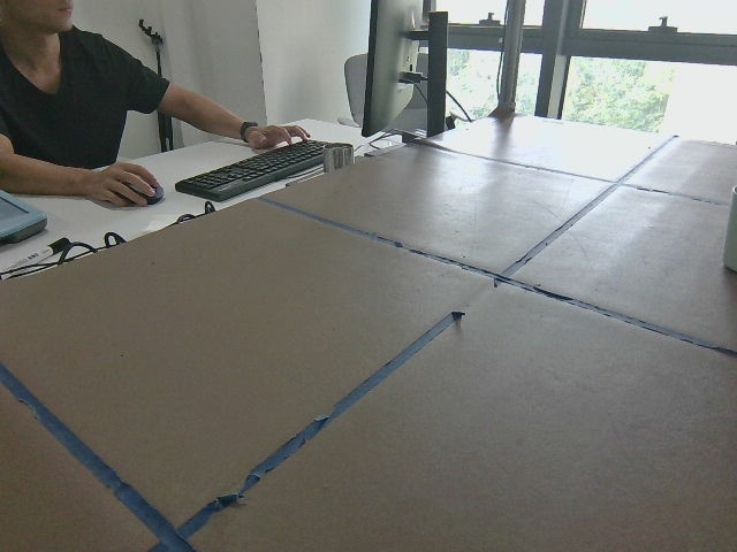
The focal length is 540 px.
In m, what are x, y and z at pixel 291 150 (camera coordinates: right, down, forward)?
(-0.189, -0.317, 1.313)

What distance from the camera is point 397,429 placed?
1.226 ft

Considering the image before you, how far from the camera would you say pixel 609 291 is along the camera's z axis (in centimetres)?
54.2

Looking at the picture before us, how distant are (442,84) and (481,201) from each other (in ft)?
1.55

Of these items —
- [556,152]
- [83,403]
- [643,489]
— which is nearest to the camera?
[643,489]

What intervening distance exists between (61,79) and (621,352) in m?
1.32

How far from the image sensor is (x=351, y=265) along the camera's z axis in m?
0.60

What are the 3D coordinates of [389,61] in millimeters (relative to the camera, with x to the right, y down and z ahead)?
(39, -407, 1001)

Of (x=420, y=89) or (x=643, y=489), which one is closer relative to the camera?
(x=643, y=489)

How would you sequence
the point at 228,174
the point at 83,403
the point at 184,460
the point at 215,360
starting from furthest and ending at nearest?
the point at 228,174 > the point at 215,360 > the point at 83,403 > the point at 184,460

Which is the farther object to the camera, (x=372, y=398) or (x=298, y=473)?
(x=372, y=398)

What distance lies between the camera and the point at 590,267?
0.59 meters

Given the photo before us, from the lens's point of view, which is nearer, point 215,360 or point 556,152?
point 215,360

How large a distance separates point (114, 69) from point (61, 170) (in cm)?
41.1

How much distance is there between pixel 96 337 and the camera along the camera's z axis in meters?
0.48

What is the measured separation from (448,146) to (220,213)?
1.662ft

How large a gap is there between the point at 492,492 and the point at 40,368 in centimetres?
36.5

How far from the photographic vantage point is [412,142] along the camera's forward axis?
108.2cm

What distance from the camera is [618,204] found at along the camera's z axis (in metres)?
0.76

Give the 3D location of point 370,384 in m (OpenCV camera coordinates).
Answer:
(0.001, 0.082, 0.417)

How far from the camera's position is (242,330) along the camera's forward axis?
485mm

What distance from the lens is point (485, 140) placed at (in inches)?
42.77

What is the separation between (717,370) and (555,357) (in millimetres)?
126
